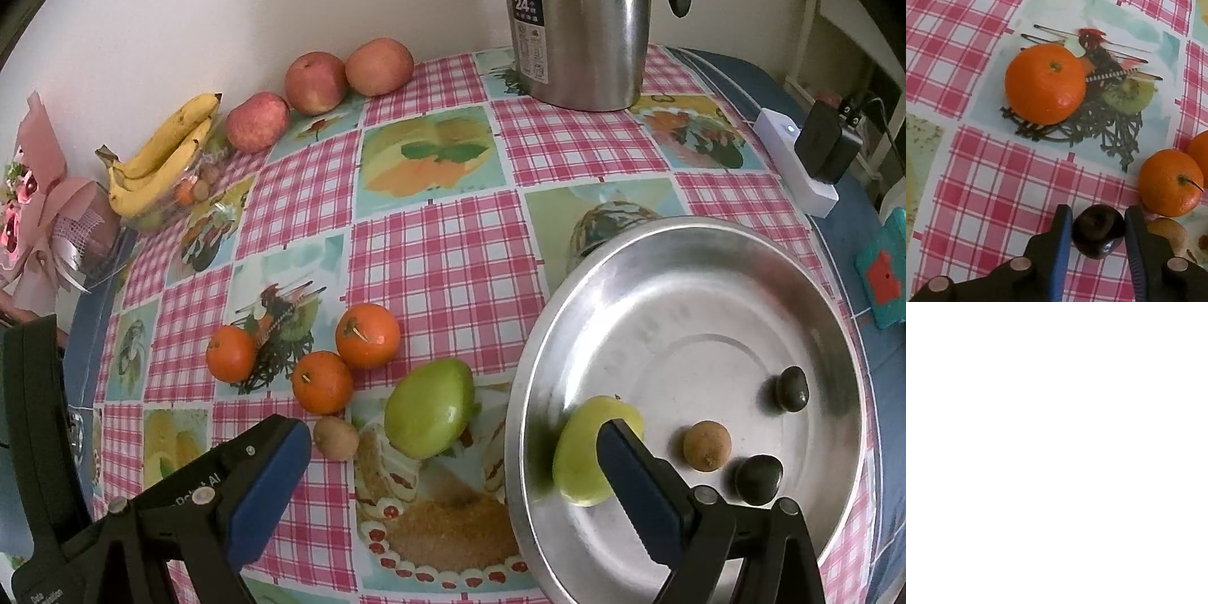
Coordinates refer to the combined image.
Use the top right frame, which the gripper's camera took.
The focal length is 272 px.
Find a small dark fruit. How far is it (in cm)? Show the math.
Location: (1099, 234)
Endpoints: (1078, 250), (1118, 211)
Size in pixels = √((1118 − 1078)² + (250 − 211)²) = 56 px
Actual size ≈ 2.6 cm
Depth = focal length × actual size ÷ size in pixels = 272 × 2.6 ÷ 56 = 12.6 cm
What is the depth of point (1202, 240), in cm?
16.3
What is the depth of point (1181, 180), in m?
0.132
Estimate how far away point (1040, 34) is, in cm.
15.5
